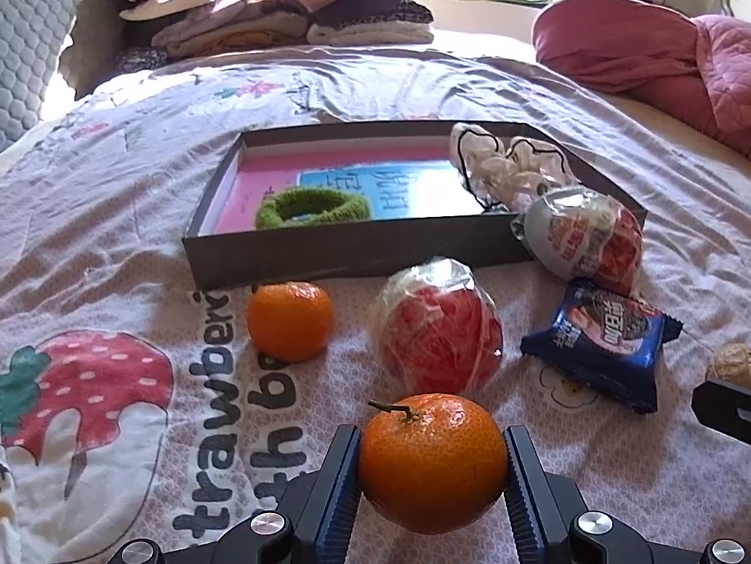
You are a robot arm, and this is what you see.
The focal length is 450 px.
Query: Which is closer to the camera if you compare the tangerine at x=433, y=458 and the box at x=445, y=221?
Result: The tangerine
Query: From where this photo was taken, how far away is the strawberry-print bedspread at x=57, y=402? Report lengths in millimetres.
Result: 157 millimetres
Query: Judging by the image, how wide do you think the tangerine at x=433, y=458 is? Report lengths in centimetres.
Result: 3.6 centimetres
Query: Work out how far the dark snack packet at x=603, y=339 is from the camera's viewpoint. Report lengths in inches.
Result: 7.7 inches
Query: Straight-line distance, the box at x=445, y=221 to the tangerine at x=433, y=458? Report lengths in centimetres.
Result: 17.6 centimetres
